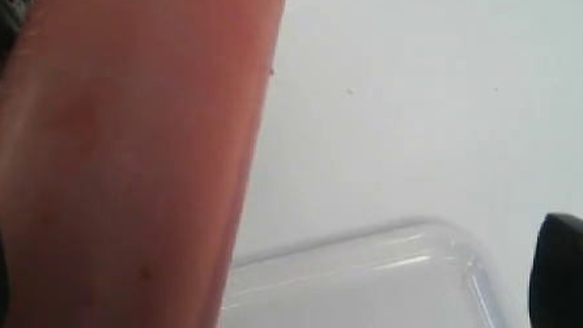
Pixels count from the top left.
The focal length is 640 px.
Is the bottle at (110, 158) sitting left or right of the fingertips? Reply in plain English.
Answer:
In the photo, the bottle at (110, 158) is found to the left of the gripper.
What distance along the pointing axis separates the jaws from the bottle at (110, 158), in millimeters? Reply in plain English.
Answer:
Counting only the direction the gripper points, the bottle at (110, 158) is ahead of the jaw tips by 10 mm.
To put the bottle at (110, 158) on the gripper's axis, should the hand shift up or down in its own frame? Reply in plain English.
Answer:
To aim directly at the bottle at (110, 158), the end effector must shift, in its own frame, up.
